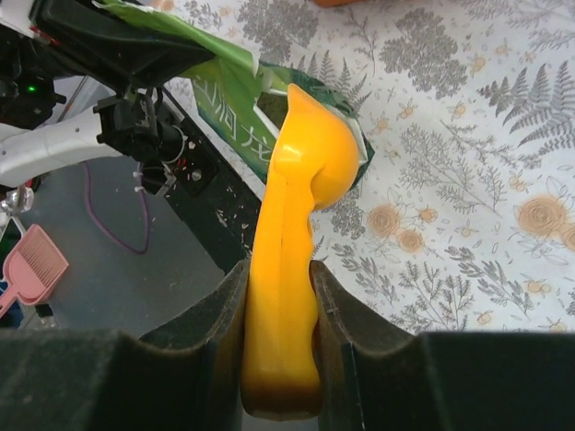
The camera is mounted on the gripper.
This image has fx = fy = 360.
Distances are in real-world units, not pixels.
<question>What's the spatial distance between the spot at pixel (307, 241) and the spot at pixel (95, 270)?</question>
<answer>Best guess: 689 mm.</answer>
<question>How far do you reckon the spot at pixel (183, 200) is from the spot at pixel (481, 289)?</question>
<answer>Roughly 462 mm in a straight line.</answer>
<question>Is it more than 590 mm from the camera to the spot at pixel (481, 289)?</question>
<answer>no</answer>
<question>I'd like the distance from the camera to the spot at pixel (183, 200).</question>
<answer>Estimated at 617 mm.</answer>
<question>Work out how far the spot at pixel (458, 167) is from the spot at pixel (240, 219).</question>
<answer>My estimate is 314 mm.</answer>
<question>depth from camera for the spot at pixel (240, 219)</question>
<answer>The camera is 566 mm from the spot at pixel (240, 219).</answer>
<question>Tell me the distance from the viewpoint to the spot at pixel (458, 167).</question>
<answer>It's roughly 437 mm from the lens.</answer>
